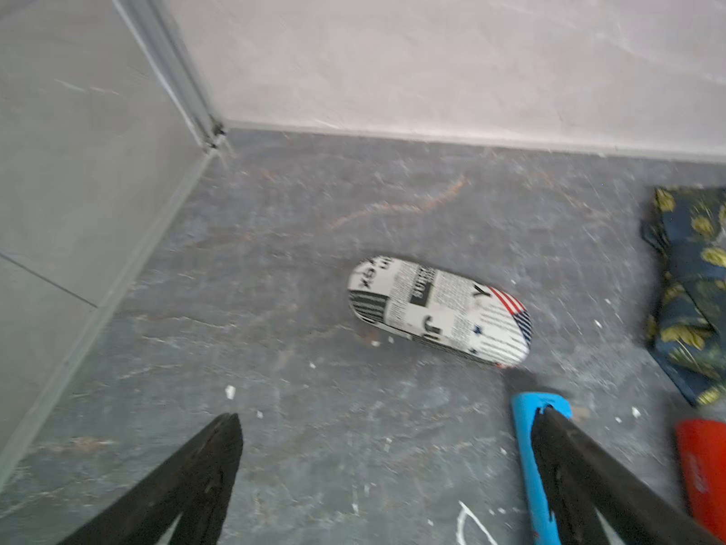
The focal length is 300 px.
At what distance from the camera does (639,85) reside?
31.8cm

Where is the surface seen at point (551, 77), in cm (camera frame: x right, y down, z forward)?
(22.5, -21.7, 33.5)

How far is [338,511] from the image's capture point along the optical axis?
225 millimetres

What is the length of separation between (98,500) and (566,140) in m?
0.59

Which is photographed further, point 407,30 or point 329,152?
point 329,152

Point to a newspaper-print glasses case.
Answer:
(441,311)

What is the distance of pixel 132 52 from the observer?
382 millimetres

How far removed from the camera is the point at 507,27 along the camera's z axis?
309mm

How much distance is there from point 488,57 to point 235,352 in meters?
0.40

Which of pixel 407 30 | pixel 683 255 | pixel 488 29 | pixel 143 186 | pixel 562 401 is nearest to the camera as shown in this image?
pixel 562 401

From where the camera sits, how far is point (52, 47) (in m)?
0.31

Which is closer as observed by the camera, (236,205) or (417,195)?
(417,195)

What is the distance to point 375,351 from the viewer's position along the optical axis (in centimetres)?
27.5

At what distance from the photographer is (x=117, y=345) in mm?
310

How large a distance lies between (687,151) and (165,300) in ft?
2.09

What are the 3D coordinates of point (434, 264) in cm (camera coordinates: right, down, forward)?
(7.5, -0.8, 31.1)

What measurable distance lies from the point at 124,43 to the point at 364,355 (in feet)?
1.44

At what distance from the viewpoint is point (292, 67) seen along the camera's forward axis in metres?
0.40
